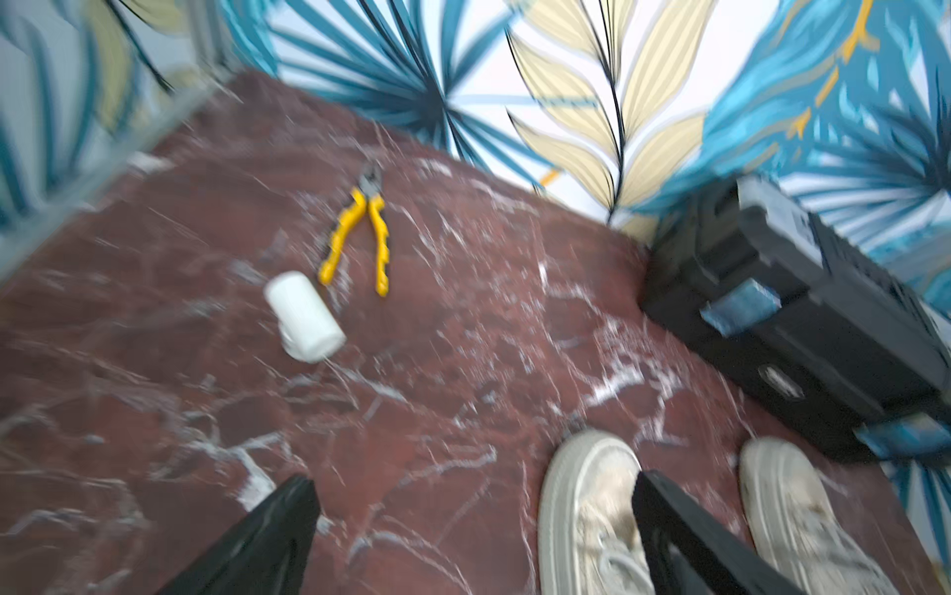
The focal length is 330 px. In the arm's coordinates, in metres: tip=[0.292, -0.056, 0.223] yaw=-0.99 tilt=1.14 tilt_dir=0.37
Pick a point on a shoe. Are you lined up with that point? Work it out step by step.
Shoe: at (592, 561)
Spot straight below the gripper: (359, 527)
Offset right in the image: about 0.170 m
Offset up in the image: about -0.021 m
Image right, in the arm's axes = (cos(yaw), sin(yaw)) = (cos(-0.99), sin(-0.99)) = (0.549, -0.836)
Image up, in the arm's axes = (-sin(yaw), cos(yaw)) = (0.836, 0.549)
Move = offset right * image right + offset up * image up = 0.170 * (0.549, -0.836) + (-0.021) * (0.836, 0.549) = (0.076, -0.154) m
New position = tip + move = (0.292, -0.056) + (0.076, -0.154) = (0.368, -0.210) m
Distance to move = sqrt(0.076^2 + (-0.154)^2) = 0.172 m
Lined up (within 0.02 m)? 0.172 >= 0.02, so no
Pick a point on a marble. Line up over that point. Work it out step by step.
Marble: at (163, 414)
Spot straight below the gripper: (359, 527)
Offset right in the image: about -0.149 m
Offset up in the image: about 0.062 m
Image right, in the arm's axes = (cos(yaw), sin(yaw)) = (cos(-0.99), sin(-0.99)) = (0.549, -0.836)
Image up, in the arm's axes = (-sin(yaw), cos(yaw)) = (0.836, 0.549)
Move = offset right * image right + offset up * image up = -0.149 * (0.549, -0.836) + 0.062 * (0.836, 0.549) = (-0.030, 0.159) m
New position = tip + move = (0.292, -0.056) + (-0.030, 0.159) = (0.262, 0.103) m
Distance to move = sqrt((-0.030)^2 + 0.159^2) = 0.162 m
Lined up already (within 0.02 m)? 0.162 >= 0.02, so no
